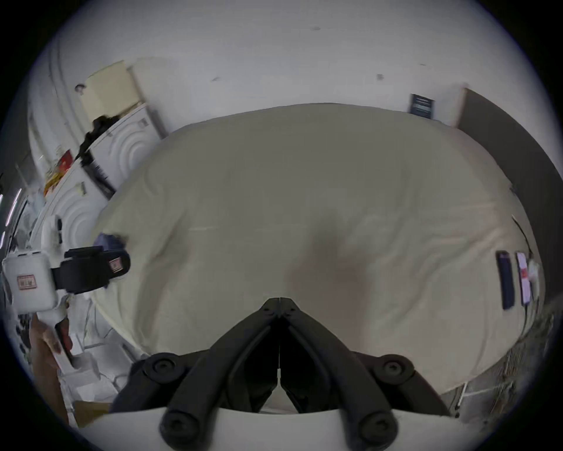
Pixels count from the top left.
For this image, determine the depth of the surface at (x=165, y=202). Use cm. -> 41.9 centimetres
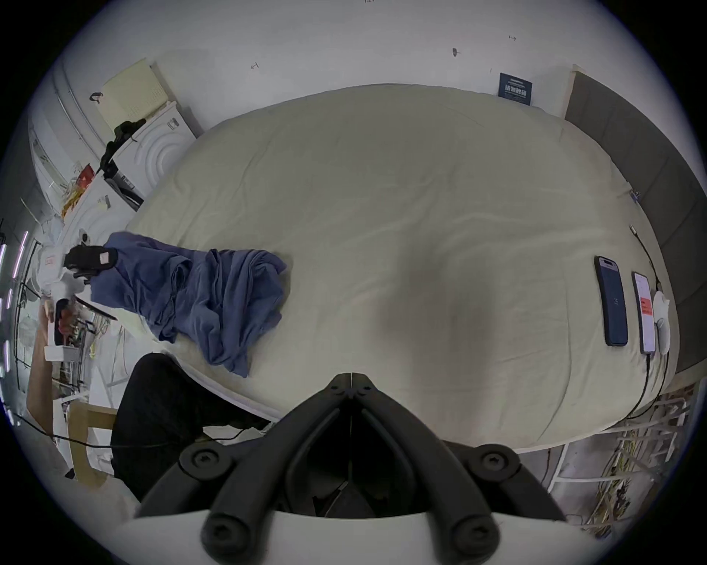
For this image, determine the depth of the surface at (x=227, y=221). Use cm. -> 34.9 centimetres
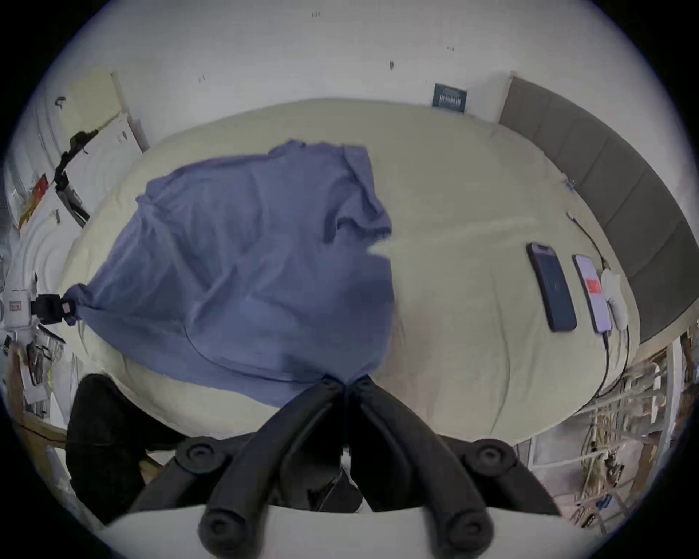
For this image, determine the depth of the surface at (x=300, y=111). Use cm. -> 58.8 centimetres
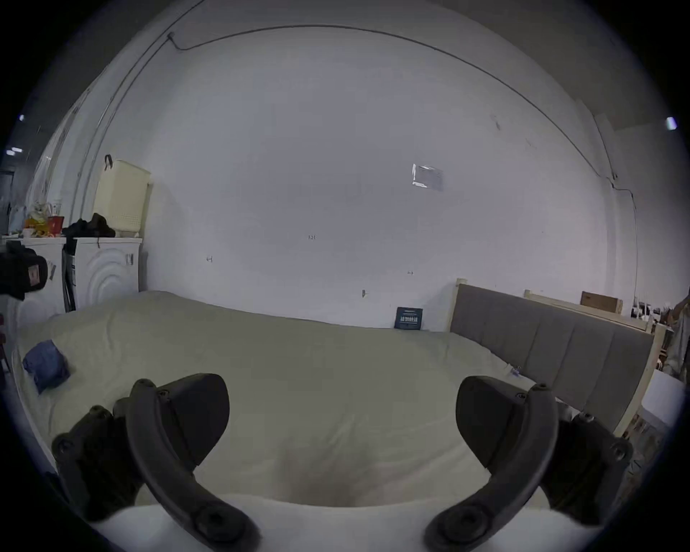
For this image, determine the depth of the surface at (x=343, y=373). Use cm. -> 60.5 centimetres
